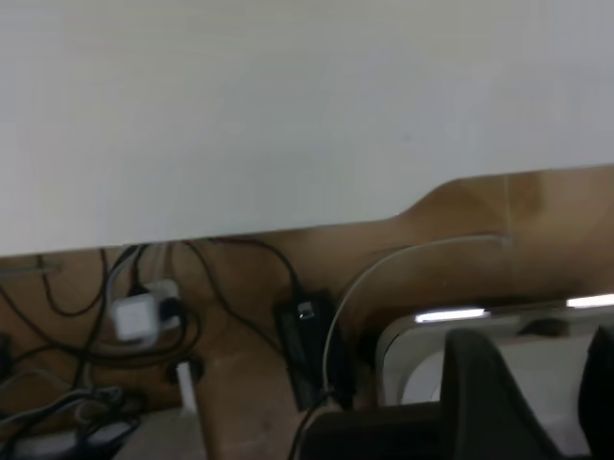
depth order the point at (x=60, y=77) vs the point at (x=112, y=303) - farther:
the point at (x=112, y=303)
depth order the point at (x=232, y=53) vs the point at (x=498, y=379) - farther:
the point at (x=232, y=53)
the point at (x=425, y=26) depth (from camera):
42.9 centimeters
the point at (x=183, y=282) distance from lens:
123.3 centimeters
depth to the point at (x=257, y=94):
43.0 centimeters
